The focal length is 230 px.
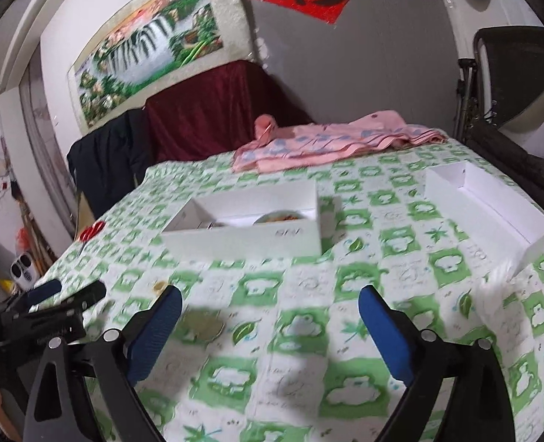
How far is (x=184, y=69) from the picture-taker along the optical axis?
0.706 m

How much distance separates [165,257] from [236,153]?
1.244 ft

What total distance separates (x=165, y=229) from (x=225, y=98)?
0.495 meters

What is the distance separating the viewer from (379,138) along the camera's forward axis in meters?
0.441

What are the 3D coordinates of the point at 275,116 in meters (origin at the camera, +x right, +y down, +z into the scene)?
(0.013, -0.344, 0.695)

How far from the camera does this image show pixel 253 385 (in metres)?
0.126

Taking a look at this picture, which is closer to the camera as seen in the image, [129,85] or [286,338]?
[286,338]

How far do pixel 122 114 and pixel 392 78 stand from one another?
1118 millimetres

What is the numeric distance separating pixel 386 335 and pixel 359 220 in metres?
0.195

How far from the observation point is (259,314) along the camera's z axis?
0.181 meters

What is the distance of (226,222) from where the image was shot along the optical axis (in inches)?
12.82

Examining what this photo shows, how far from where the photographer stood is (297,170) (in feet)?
1.415

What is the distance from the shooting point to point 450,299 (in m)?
0.135

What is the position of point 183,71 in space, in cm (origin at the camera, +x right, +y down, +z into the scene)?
(-34.6, -59.6, 71.0)

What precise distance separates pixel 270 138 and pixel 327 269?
1.680ft

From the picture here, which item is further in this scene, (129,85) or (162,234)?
(129,85)

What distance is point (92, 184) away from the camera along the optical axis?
84.0 cm

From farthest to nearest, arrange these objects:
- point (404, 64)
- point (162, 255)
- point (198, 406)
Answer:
point (404, 64)
point (162, 255)
point (198, 406)

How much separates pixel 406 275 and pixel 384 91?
0.742 m

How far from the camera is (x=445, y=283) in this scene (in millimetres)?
149

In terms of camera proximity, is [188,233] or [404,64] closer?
[188,233]

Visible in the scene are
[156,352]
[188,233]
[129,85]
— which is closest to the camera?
[156,352]

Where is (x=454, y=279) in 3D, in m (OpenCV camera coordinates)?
(0.162, 0.050, 0.148)
